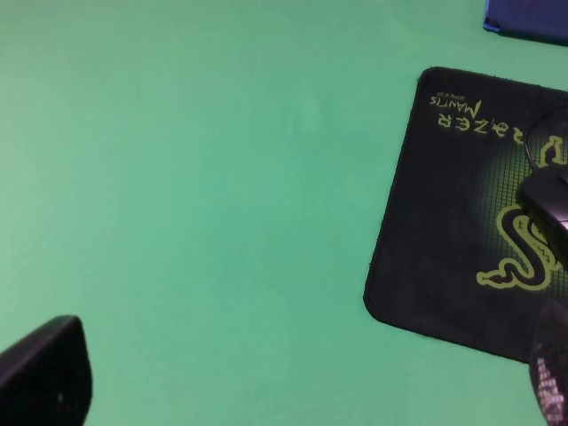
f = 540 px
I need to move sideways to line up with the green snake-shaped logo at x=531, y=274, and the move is 17 cm to the right.
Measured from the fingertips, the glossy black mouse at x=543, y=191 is 34 cm away.
